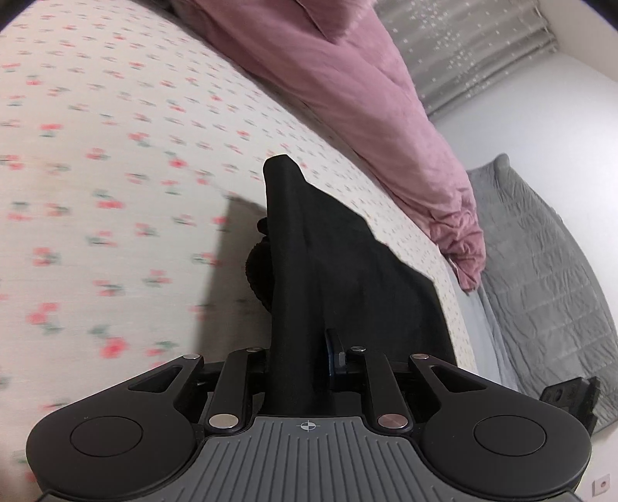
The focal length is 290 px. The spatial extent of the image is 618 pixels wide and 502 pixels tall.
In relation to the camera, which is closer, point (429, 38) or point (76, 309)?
point (76, 309)

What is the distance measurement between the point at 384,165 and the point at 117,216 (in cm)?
59.8

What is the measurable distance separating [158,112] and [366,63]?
1.450 ft

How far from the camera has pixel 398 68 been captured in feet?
1.833

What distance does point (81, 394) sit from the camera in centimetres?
8.5

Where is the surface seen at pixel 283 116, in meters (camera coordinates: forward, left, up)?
(0.406, 0.041, 0.237)

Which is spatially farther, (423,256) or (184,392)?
(423,256)

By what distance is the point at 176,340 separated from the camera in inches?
5.38

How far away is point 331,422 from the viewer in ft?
0.197

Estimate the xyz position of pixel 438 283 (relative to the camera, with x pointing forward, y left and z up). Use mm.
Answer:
(688, -332, -42)

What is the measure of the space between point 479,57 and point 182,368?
2.822m

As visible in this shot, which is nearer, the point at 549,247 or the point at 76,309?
the point at 76,309

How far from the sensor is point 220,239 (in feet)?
0.647

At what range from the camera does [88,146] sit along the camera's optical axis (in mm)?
134

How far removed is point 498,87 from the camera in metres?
1.779

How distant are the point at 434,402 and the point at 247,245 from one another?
0.179m

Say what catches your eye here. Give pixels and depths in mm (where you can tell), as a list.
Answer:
- black pants (309, 251)
- pink duvet (367, 97): 467 mm
- grey quilted blanket (541, 251): 1140 mm

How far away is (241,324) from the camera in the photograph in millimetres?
177
